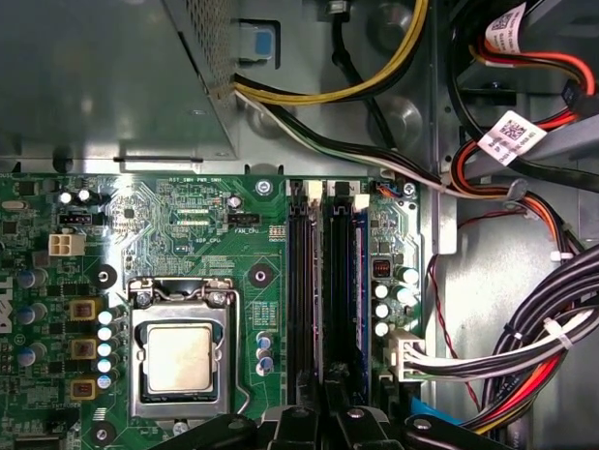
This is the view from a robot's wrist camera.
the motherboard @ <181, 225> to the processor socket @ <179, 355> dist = 6.2 cm.
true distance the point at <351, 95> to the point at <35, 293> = 17.2 cm.
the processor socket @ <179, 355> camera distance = 17.8 cm.
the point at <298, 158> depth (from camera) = 20.1 cm.
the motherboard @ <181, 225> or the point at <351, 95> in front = The point at <351, 95>.
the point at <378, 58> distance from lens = 20.8 cm.
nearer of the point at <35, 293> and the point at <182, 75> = The point at <182, 75>.
